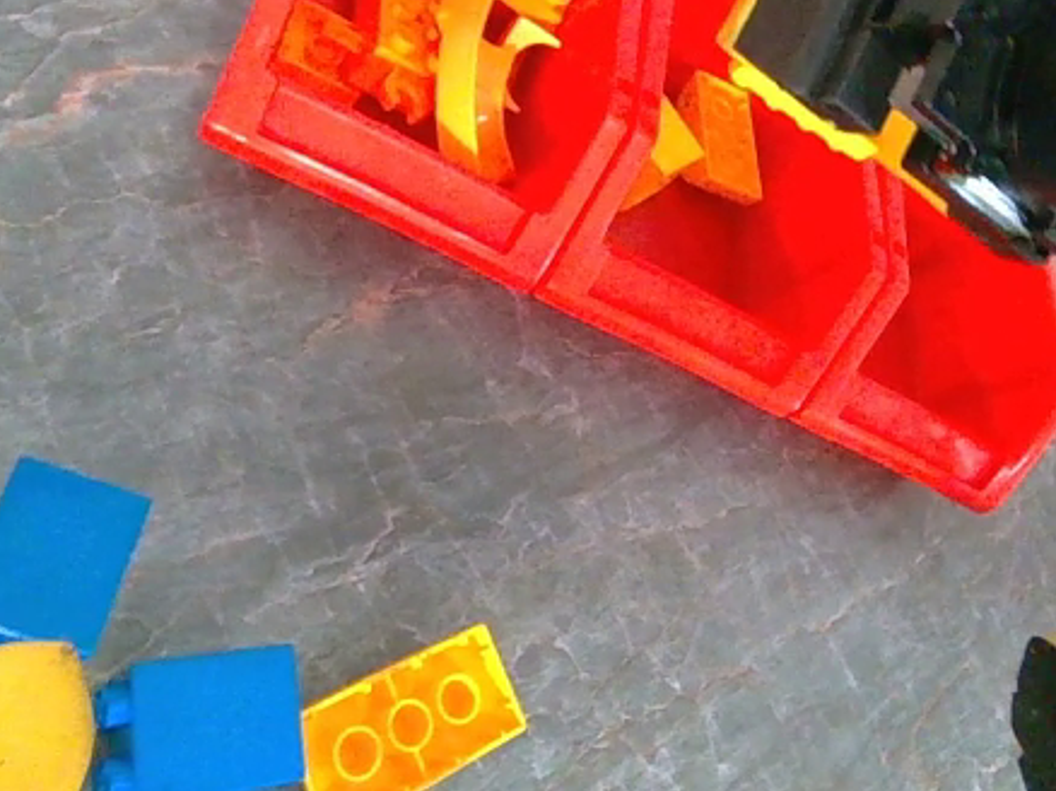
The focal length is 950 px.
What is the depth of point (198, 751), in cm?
21.4
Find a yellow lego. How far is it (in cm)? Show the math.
Pixel: (403, 729)
Edges: (306, 783), (504, 677)
Size in the image = sqrt((504 - 306)**2 + (783 - 677)**2) = 225 px
Real size ~ 6.2 cm
Distance from the camera = focal length * real size / size in the image = 950 * 6.2 / 225 = 26.2 cm
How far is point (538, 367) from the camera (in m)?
0.35
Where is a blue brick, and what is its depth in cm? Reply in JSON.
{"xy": [59, 536], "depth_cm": 21.7}
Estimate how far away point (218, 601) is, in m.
0.26
